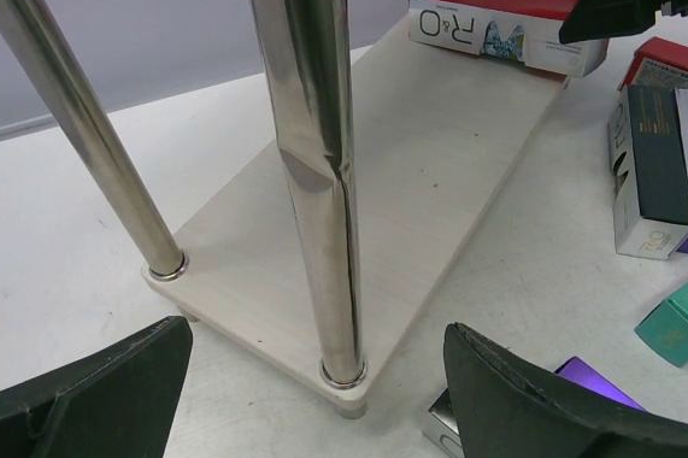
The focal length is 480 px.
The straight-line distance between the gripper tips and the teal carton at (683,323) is 306 millimetres.
